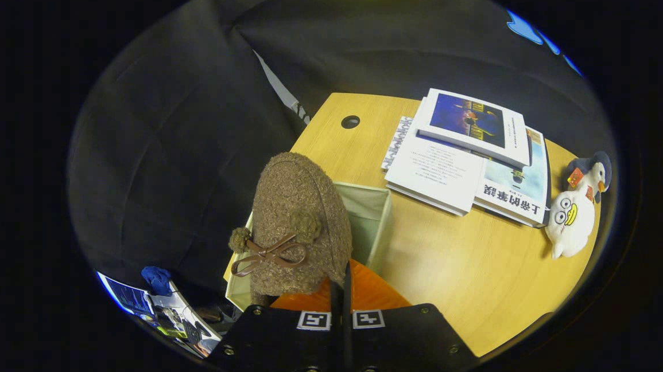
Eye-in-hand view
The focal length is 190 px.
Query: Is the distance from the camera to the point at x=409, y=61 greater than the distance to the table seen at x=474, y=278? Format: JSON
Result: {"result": true}
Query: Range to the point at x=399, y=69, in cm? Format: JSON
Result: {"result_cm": 39.6}
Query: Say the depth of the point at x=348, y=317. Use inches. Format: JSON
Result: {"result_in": 2.5}
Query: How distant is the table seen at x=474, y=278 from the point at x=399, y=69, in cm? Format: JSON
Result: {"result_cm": 61.7}
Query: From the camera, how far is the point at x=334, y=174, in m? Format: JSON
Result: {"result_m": 0.447}
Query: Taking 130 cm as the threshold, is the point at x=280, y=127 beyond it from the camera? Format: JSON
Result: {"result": false}
